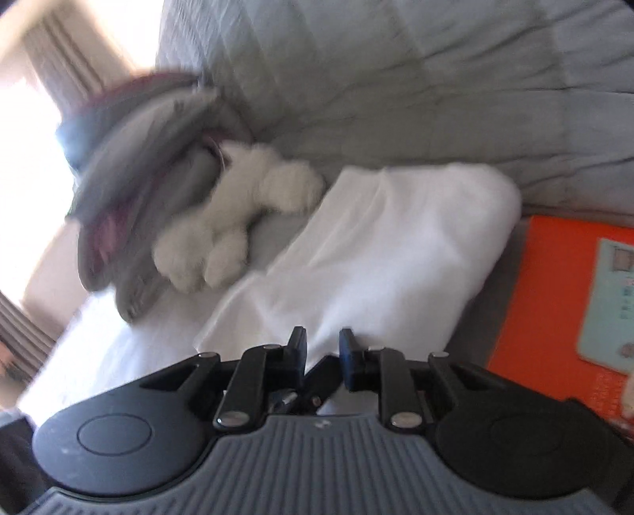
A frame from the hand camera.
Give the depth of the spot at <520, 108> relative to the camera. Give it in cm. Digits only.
18.6
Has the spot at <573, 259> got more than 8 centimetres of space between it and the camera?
yes
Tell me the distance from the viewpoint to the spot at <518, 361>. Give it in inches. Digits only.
6.0
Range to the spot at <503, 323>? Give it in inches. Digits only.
6.9
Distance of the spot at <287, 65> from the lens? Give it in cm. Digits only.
39.1
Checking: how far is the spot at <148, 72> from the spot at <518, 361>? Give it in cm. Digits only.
85.2
